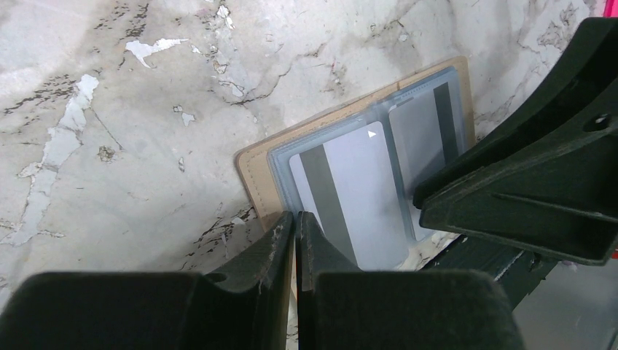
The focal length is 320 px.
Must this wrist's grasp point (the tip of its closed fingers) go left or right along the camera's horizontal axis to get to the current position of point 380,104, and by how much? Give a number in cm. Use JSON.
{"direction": "right", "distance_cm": 4.4}

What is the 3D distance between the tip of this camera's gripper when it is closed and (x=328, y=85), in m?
0.066

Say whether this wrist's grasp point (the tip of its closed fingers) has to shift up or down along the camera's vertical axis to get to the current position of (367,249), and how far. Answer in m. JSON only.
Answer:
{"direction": "down", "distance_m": 0.021}

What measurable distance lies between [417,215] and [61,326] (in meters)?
0.192

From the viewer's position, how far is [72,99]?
0.103 metres

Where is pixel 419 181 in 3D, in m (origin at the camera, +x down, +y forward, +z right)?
(0.002, 0.193, 0.066)

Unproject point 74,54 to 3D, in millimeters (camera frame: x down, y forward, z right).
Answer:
(-40, 101, -77)

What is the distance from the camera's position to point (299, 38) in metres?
0.142

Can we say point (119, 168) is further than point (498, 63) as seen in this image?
No

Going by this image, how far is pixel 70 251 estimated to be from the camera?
110mm

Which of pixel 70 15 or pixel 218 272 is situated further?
pixel 70 15

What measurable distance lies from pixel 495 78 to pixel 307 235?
0.207m

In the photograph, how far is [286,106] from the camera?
5.70 inches

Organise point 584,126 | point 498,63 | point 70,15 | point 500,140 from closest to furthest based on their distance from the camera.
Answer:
point 70,15 → point 584,126 → point 500,140 → point 498,63

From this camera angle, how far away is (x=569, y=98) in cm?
14.7

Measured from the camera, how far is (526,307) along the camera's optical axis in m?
0.330

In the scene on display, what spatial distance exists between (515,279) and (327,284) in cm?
34.2

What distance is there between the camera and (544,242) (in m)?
0.149

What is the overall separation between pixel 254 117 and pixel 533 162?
122 millimetres

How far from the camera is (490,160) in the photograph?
0.161 metres

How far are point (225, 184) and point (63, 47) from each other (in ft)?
0.233

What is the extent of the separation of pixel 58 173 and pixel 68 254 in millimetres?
29

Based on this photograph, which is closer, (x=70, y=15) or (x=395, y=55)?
(x=70, y=15)

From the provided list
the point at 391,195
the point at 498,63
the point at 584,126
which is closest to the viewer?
the point at 584,126

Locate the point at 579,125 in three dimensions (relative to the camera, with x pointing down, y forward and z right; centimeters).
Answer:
(-2.2, 12.7, 10.9)

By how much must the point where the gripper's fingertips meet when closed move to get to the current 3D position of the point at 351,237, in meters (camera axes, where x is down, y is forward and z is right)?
(0.013, 0.023, 0.029)

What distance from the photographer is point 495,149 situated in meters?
0.159
